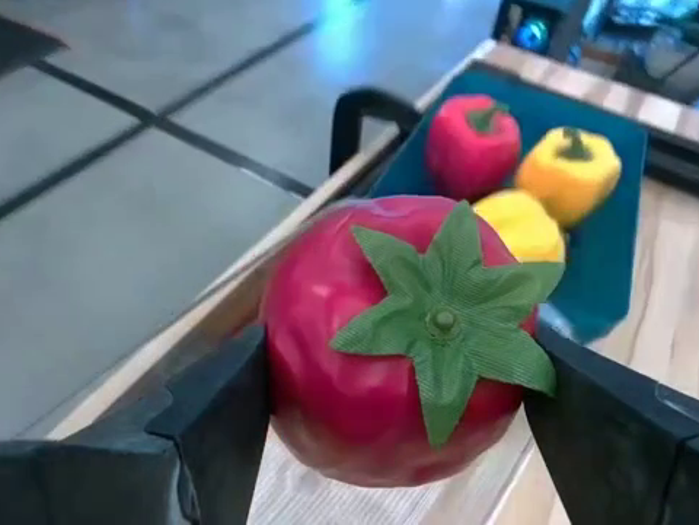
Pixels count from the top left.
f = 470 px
[request] depth of the surface at (x=64, y=193)
Tell me briefly.
[reply] Roughly 5.3 feet from the viewpoint.
[request] Assess if the surface at (x=229, y=204) is at a larger distance from the camera than the surface at (x=248, y=476).
[reply] yes
[request] What's the camera's distance to the red tomato @ (x=391, y=343)? Answer in a sentence.
[reply] I'd say 0.3 feet.
